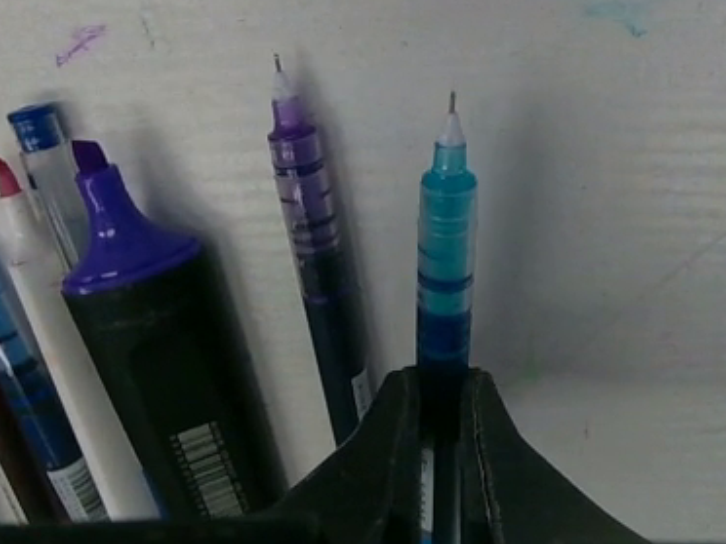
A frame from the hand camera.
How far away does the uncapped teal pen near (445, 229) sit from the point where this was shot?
12.3 cm
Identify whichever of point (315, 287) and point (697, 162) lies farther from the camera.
Point (315, 287)
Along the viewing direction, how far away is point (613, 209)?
13.8 cm
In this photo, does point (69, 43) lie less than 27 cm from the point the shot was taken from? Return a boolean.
True
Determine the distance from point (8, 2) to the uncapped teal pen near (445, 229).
9.5 cm
